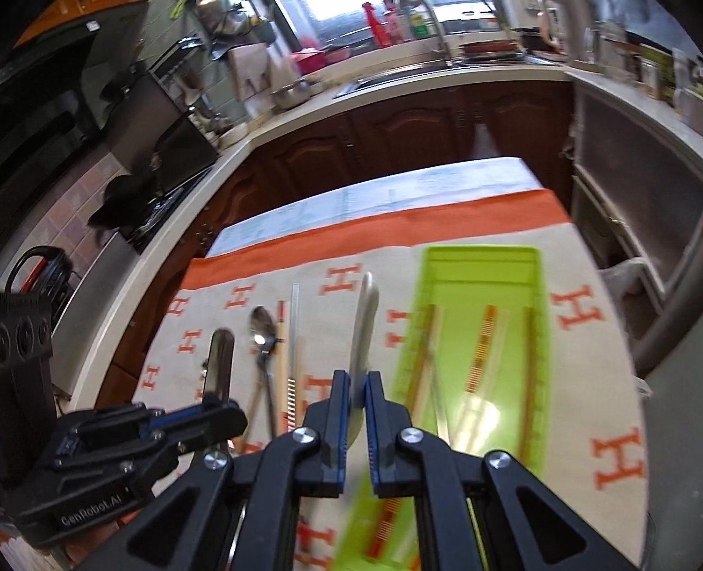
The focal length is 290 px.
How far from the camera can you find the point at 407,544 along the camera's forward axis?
14.4cm

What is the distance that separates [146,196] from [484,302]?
0.93m

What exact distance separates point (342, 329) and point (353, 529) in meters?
0.20

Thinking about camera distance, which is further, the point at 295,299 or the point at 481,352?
the point at 295,299

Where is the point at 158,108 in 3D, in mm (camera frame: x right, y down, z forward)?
(-649, -615, 663)

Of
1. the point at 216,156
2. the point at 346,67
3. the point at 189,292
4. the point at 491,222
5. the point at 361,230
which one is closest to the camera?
the point at 491,222

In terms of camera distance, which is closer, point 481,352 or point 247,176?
point 481,352

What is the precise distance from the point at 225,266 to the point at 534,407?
519 mm

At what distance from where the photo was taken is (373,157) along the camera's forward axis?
2.894 ft

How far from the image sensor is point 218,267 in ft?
1.69

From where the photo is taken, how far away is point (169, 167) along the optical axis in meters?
0.80

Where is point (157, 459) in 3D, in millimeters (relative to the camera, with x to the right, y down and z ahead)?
(-84, 73, 85)

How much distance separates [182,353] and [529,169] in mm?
1091

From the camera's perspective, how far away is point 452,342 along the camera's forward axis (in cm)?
24.8

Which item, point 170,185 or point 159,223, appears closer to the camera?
point 159,223

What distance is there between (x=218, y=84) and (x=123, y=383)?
42.95 inches

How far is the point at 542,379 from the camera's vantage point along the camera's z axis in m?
0.17

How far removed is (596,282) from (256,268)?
18.58 inches

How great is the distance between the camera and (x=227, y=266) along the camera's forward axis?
19.73 inches

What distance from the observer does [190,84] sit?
80.8cm

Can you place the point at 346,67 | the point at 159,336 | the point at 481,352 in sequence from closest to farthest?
the point at 481,352 < the point at 159,336 < the point at 346,67

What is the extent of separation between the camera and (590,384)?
6.52 inches

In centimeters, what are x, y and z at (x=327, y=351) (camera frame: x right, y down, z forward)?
(-2.6, 7.0, 29.6)
